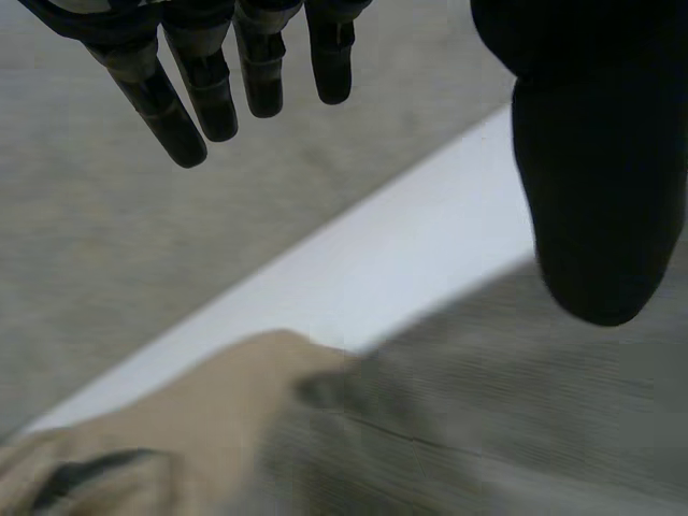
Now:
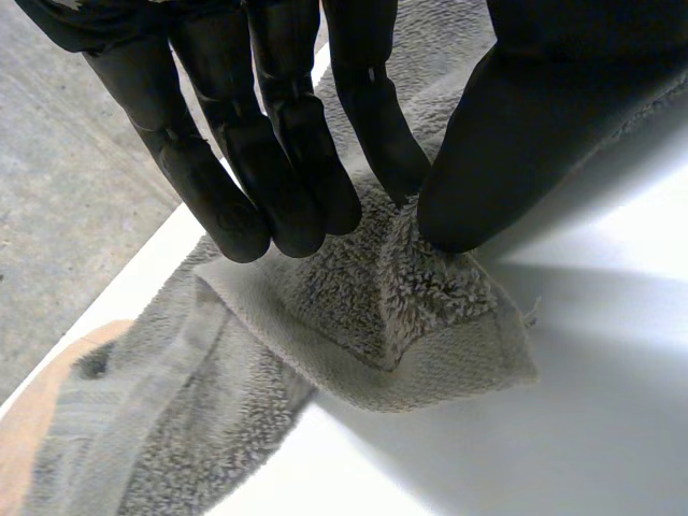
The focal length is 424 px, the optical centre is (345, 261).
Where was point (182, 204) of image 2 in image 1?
[334, 223]
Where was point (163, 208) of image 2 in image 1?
[318, 220]
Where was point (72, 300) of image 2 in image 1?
[223, 278]
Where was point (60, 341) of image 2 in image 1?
[203, 309]
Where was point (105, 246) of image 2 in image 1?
[262, 240]
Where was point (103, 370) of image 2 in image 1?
[321, 400]
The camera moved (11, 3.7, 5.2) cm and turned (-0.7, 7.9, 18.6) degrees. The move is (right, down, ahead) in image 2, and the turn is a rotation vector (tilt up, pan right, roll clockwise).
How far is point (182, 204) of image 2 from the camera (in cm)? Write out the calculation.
Same point in image 1: (334, 223)
Lens distortion: small
With the camera's turn undone = (334, 223) rotated by (0.7, -7.9, -18.6) degrees = (263, 232)
Shift in x = 263 − 182 = 81 px
Pixels from centre = 263 − 345 = -82 px
Depth = (focal length × move right − pixels from centre × move ahead) ÷ shift = (424 × 11 − (-82) × 5.2) ÷ 81 = (4664 − (-426.4)) ÷ 81 = 5090.4 ÷ 81 = 62.8 cm
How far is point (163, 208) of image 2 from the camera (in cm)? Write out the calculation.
Same point in image 1: (318, 220)
Lens distortion: small
With the camera's turn undone = (318, 220) rotated by (0.7, -7.9, -18.6) degrees = (246, 235)
Shift in x = 246 − 163 = 83 px
Pixels from centre = 246 − 345 = -99 px
Depth = (focal length × move right − pixels from centre × move ahead) ÷ shift = (424 × 11 − (-99) × 5.2) ÷ 83 = (4664 − (-514.8)) ÷ 83 = 5178.8 ÷ 83 = 62.4 cm
